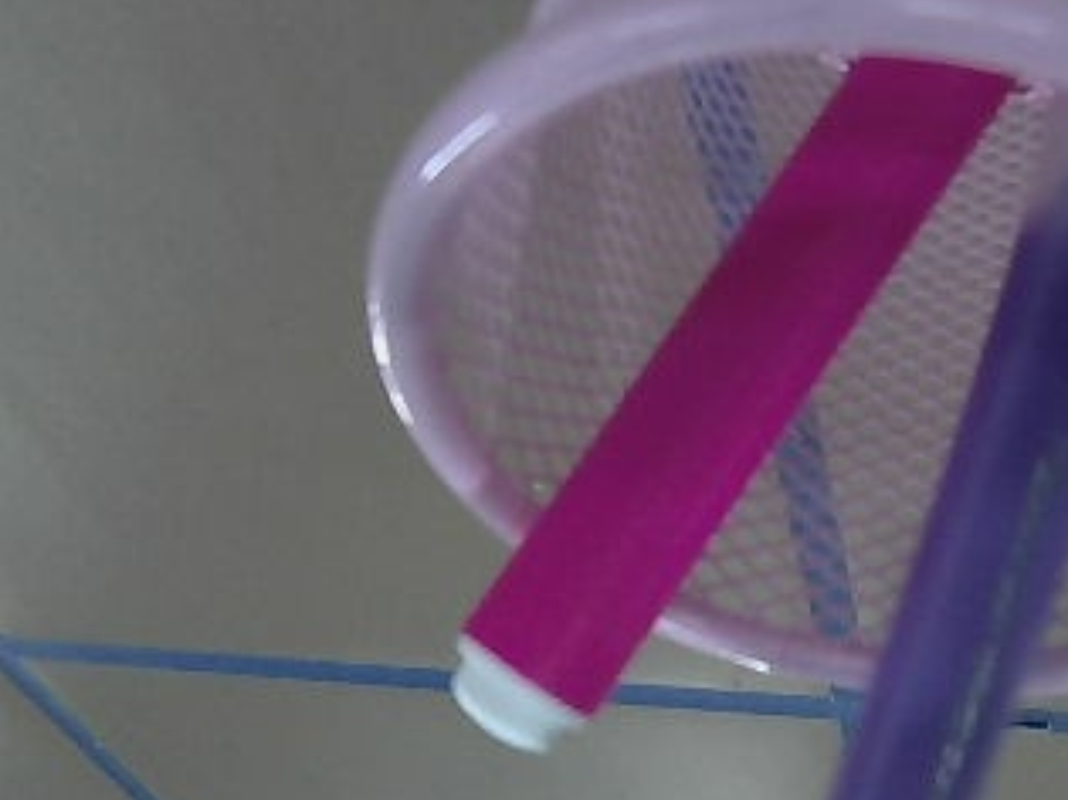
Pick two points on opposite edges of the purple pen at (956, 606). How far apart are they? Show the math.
Physical span ≈ 1.3 cm
Opposite edges: (906, 589), (1038, 634)
Span in pixels = sqrt((1038 - 906)^2 + (634 - 589)^2) = 139 px
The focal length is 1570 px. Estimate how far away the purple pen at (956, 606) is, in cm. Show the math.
Depth = focal length * physical span / span in pixels = 1570 * 1.3 / 139 = 14.7 cm
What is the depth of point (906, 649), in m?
0.149
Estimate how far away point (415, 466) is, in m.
0.326
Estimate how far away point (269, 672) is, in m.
0.414
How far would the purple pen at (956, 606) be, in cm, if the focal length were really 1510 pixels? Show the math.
Depth = focal length * physical span / span in pixels = 1510 * 1.3 / 139 = 14.1 cm
